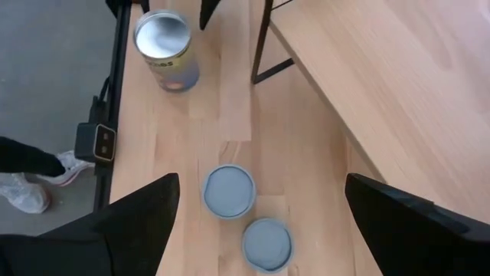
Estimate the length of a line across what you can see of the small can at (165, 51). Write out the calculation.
Actual span ≈ 6.2 cm
Edges: (147, 63), (190, 36)
Apparent span = √((190 - 147)² + (63 - 36)²) = 51 px
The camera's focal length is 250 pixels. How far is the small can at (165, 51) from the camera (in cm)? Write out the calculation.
Distance = focal length × actual span / apparent span = 250 × 6.2 / 51 = 30.4 cm
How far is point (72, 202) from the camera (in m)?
1.072
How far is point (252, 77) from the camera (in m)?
0.379
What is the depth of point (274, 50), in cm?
40.1
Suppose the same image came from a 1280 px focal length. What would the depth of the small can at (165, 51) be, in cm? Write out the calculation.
Distance = focal length × actual span / apparent span = 1280 × 6.2 / 51 = 155.6 cm
